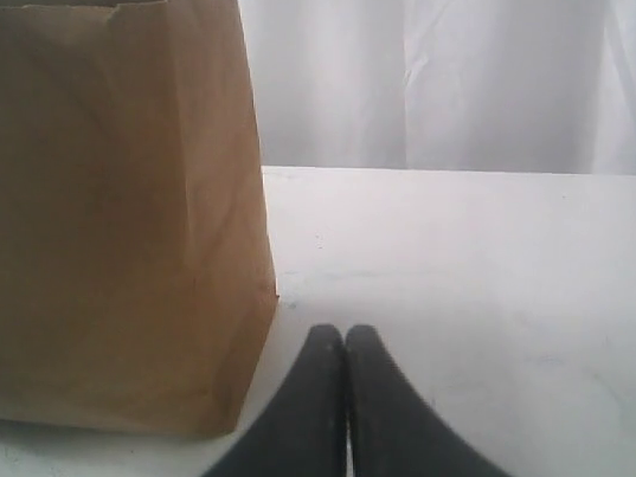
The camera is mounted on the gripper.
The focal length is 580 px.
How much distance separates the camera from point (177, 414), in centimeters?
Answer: Its depth is about 35.0 cm.
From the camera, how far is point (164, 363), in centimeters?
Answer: About 32.7 cm.
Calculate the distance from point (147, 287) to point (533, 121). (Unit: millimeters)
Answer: Just about 636 mm.
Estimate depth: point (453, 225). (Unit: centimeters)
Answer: That's 61.0 cm.
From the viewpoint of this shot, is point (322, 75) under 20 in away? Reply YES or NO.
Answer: NO
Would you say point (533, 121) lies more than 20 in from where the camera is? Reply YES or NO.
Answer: YES
